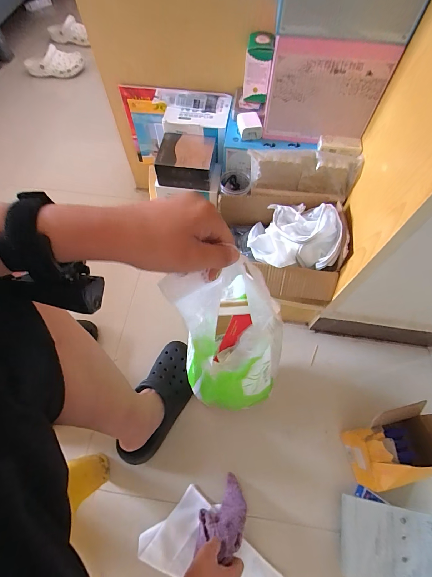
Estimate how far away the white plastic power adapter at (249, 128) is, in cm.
59.3
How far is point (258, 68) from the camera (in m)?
0.558
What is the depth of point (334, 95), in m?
0.498
